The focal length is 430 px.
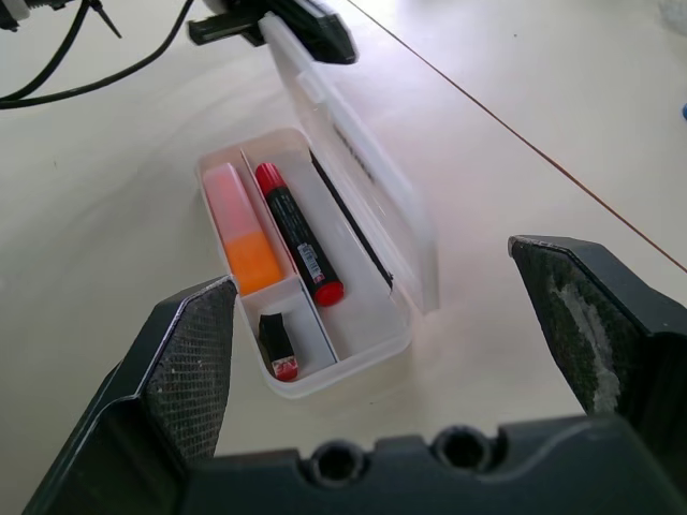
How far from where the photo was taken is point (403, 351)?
23.8cm

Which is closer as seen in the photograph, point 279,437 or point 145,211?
point 279,437

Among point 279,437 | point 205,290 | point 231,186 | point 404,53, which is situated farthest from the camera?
point 404,53

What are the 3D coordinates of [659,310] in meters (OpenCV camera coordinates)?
(0.047, 0.008, 0.061)

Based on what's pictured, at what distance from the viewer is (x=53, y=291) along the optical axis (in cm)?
26.9

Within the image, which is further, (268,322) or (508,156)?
(508,156)

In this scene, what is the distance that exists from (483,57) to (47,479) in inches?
17.89

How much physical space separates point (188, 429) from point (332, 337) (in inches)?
6.89

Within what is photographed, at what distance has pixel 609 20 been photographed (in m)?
0.445

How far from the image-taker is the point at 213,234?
29.2 centimetres

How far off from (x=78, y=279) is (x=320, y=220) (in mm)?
163

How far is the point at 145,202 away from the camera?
310mm

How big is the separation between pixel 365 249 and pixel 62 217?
0.221 m

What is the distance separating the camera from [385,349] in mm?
231

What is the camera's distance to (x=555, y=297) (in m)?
0.082

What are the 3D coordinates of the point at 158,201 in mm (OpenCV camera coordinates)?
(-132, -41, 311)

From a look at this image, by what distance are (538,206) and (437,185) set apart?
0.072 metres

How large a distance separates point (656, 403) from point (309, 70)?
0.219 m

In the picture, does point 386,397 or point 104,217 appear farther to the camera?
point 104,217

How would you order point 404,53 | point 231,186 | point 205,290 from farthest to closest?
point 404,53 > point 231,186 > point 205,290

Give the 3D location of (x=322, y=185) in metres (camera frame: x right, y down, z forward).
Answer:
(-0.011, -0.053, 0.313)

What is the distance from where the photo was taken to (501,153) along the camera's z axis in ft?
1.084

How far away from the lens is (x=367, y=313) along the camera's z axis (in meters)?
0.250
